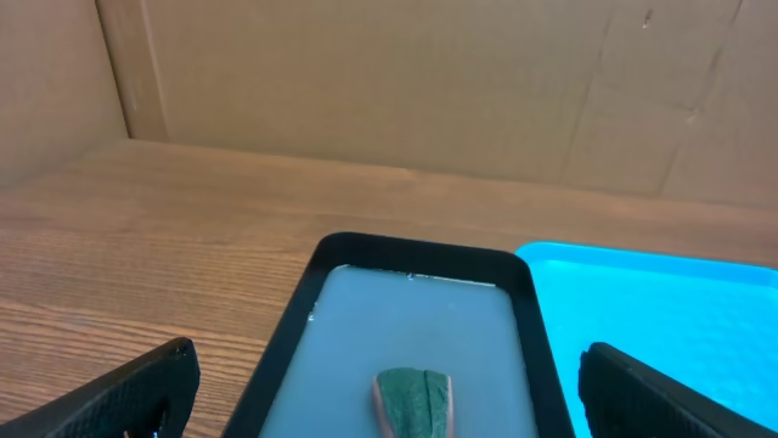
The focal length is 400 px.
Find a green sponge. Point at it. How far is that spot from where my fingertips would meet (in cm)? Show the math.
Where the fingertips would meet: at (387, 360), depth ≈ 9.5 cm
Green sponge: at (411, 391), depth ≈ 24.5 cm
Ahead = object depth - fingertip depth = 24.5 - 9.5 = 15.0 cm
Right of the fingertips ≈ 1.4 cm
Down from the fingertips ≈ 7.2 cm
Total distance = sqrt(ahead^2 + right^2 + down^2) = sqrt(15.0^2 + 1.4^2 + 7.2^2) = 16.7 cm
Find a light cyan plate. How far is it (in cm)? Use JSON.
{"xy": [682, 310], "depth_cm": 36.3}
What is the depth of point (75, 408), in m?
0.061
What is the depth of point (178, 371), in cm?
8.6
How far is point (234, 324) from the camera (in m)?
0.322
